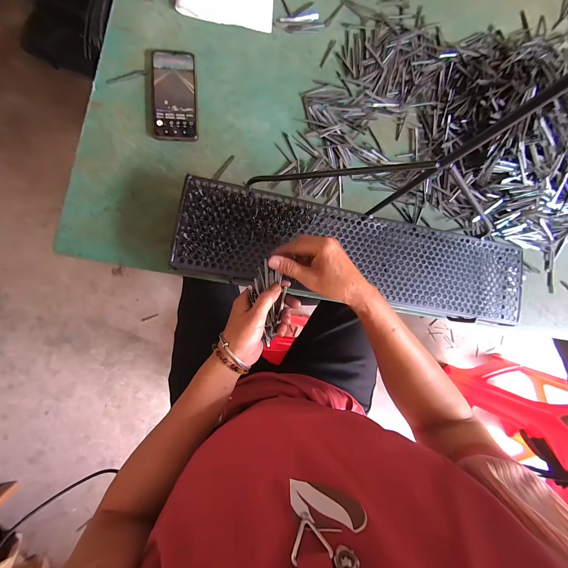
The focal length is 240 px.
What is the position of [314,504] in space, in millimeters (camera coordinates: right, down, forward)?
(26, 186, 207)

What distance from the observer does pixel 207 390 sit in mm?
294

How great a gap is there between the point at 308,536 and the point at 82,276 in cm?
114.3

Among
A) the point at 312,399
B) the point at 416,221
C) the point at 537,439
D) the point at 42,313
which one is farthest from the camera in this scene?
the point at 42,313

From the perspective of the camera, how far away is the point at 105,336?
95.7cm

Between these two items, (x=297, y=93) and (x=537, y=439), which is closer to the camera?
(x=297, y=93)

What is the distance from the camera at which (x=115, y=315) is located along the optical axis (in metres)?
0.947

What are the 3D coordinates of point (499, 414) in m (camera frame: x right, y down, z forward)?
(0.807, 0.486, 0.915)

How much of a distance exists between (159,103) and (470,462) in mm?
666

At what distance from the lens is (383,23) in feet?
1.695

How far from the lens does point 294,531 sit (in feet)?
0.627

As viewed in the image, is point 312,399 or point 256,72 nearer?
point 312,399

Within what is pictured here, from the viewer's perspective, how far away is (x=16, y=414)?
0.931 m

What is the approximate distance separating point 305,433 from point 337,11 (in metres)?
0.770

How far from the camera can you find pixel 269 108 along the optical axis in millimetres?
468

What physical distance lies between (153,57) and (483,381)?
4.719 feet

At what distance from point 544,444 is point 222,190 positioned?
3.927ft

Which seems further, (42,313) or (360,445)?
(42,313)

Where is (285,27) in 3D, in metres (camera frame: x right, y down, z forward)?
(0.003, -0.510, 0.487)

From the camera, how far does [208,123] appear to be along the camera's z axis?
1.469ft

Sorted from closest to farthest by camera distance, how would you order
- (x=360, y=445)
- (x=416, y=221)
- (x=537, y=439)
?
(x=360, y=445) < (x=416, y=221) < (x=537, y=439)

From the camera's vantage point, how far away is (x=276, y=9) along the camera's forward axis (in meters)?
0.486

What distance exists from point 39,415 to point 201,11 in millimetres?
1374
